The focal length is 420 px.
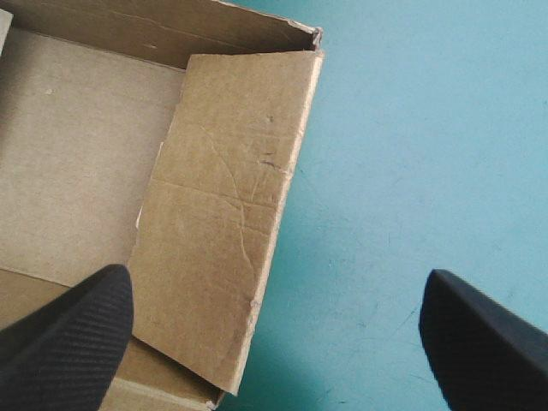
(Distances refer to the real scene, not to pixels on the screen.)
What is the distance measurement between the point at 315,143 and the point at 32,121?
20.8 centimetres

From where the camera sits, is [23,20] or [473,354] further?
[23,20]

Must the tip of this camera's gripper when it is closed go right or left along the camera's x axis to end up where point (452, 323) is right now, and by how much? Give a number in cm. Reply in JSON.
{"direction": "right", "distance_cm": 4.2}

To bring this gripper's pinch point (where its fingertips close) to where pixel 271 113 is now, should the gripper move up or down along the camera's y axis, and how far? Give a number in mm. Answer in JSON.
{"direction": "up", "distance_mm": 69}

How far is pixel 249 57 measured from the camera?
24.1 cm

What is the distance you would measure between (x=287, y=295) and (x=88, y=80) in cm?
21.5

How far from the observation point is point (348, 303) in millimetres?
310

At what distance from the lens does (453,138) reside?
1.034ft

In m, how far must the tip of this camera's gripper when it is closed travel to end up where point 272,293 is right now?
0.19

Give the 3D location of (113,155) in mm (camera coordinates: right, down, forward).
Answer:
(-116, -22, 309)

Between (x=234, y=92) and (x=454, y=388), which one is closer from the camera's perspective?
(x=454, y=388)

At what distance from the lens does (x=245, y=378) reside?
30.5cm

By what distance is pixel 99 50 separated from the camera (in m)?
0.32

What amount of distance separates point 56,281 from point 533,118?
14.36 inches

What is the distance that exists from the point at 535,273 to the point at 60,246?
0.34m

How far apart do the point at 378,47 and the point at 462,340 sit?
0.864ft

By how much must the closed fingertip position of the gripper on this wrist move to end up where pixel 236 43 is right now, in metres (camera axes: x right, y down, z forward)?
(-0.022, -0.115, 0.124)

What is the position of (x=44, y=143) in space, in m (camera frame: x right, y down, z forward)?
(-0.167, -0.031, 0.310)

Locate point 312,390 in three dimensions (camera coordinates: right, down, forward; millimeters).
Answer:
(29, 147, 306)

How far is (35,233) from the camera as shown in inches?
12.06

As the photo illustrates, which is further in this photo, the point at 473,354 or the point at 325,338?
the point at 325,338

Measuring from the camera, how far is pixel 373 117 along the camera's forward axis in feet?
1.04

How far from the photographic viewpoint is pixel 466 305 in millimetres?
97

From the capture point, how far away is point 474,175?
313 millimetres

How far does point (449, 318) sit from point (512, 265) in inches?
9.58
